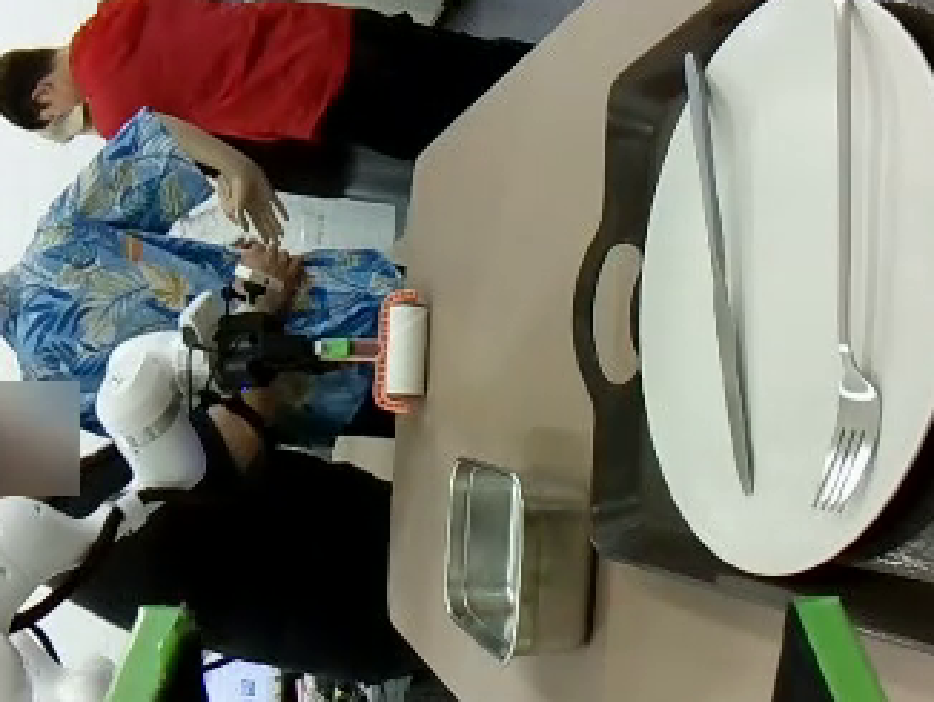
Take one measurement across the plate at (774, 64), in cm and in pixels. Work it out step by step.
Actual span ~ 20.9 cm
Edges: (753, 570), (833, 93)
Span in the image = sqrt((833 - 753)**2 + (570 - 93)**2) = 484 px
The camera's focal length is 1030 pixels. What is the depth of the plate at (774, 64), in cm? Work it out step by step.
Depth = focal length * actual span / span in the image = 1030 * 20.9 / 484 = 44.5 cm
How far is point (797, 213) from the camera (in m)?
0.442
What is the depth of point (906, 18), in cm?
39.1
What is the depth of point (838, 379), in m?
0.407
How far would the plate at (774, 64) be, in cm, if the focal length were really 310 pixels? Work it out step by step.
Depth = focal length * actual span / span in the image = 310 * 20.9 / 484 = 13.4 cm
